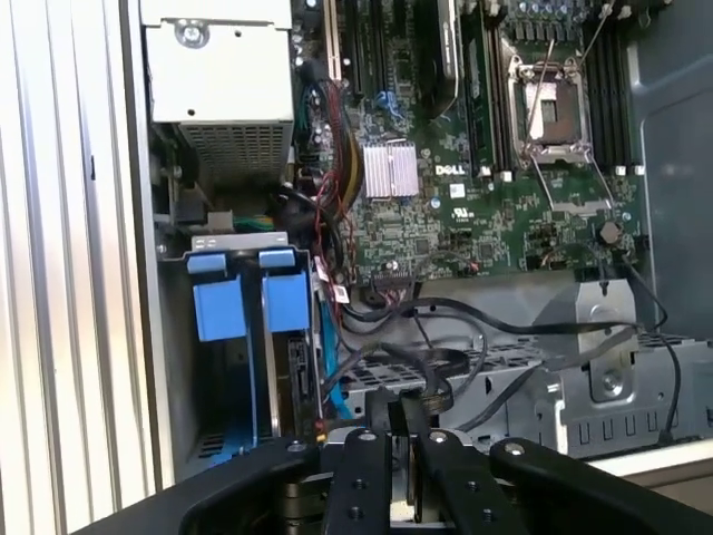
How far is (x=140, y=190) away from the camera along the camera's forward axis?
0.188 metres

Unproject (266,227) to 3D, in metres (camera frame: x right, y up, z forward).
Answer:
(-0.057, 0.029, 0.285)

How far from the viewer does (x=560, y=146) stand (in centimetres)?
39.1

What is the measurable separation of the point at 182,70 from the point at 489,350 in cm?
29.5

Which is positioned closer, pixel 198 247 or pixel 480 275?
pixel 198 247

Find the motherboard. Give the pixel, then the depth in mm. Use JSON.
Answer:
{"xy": [479, 190], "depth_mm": 381}

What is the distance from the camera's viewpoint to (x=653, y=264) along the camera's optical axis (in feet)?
1.355

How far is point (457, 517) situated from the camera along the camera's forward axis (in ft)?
0.245

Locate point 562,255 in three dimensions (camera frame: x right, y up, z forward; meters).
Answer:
(0.187, 0.016, 0.398)

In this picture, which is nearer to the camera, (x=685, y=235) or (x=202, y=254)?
(x=202, y=254)

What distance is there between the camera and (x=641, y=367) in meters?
0.318

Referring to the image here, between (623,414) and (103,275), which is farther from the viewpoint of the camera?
(103,275)

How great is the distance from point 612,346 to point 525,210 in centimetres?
15.7

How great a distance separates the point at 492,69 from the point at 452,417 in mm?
291

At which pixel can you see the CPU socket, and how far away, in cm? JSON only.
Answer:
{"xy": [554, 106], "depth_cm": 39.6}

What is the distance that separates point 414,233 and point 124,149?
0.785 ft

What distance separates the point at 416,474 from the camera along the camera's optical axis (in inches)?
4.27

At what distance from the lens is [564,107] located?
398 mm

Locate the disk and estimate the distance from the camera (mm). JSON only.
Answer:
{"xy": [302, 380], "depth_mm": 215}

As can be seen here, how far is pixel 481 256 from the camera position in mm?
381
